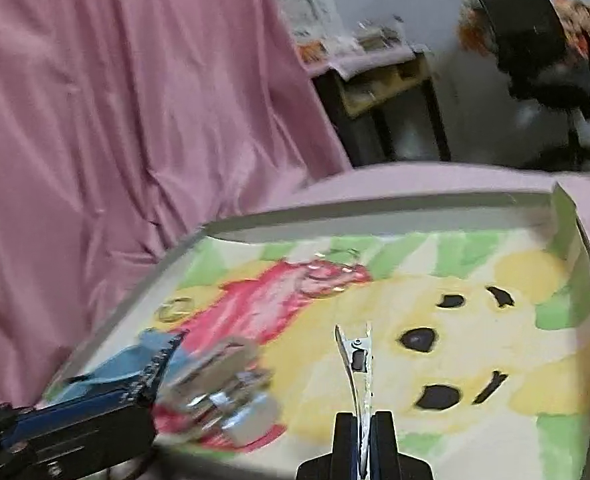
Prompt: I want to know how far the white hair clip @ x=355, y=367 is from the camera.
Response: 0.13m

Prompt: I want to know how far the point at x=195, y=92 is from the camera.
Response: 0.96m

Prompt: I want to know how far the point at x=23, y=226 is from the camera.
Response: 0.48m

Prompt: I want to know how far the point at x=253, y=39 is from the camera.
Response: 0.99m

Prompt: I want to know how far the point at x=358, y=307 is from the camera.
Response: 0.27m

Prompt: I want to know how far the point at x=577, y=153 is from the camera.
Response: 1.43m

